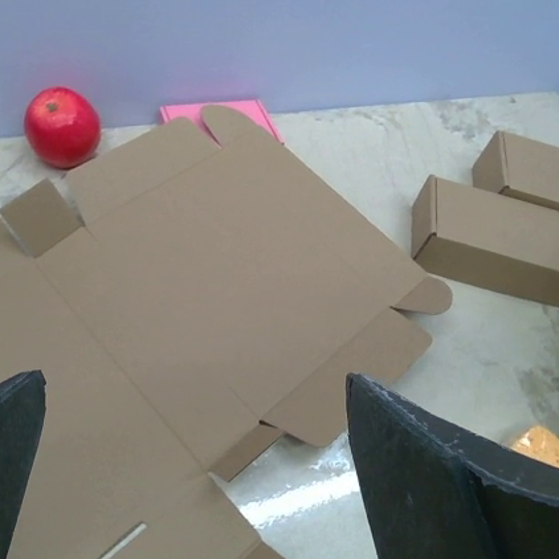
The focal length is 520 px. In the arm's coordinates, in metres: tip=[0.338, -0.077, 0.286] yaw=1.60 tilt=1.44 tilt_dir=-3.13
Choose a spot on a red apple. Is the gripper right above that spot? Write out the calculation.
Red apple: at (61, 122)
Going straight down, the gripper lands at: (158, 543)
Error right in the picture ≈ -0.123 m
Error up in the picture ≈ 0.372 m
Picture right, in the arm's axes = (cos(yaw), sin(yaw)) = (cos(1.60), sin(1.60)) = (-0.029, 1.000)
Picture up, in the arm's axes = (-sin(yaw), cos(yaw)) = (-1.000, -0.029)
Move = error right × picture right + error up × picture up = -0.123 × (-0.029, 1.000) + 0.372 × (-1.000, -0.029) = (-0.368, -0.134) m
Target = tip + move = (0.338, -0.077) + (-0.368, -0.134) = (-0.030, -0.211) m
Length of the move = √((-0.368)² + (-0.134)²) = 0.392 m
Lined up (within 0.02 m)? 0.392 ≥ 0.02, so no
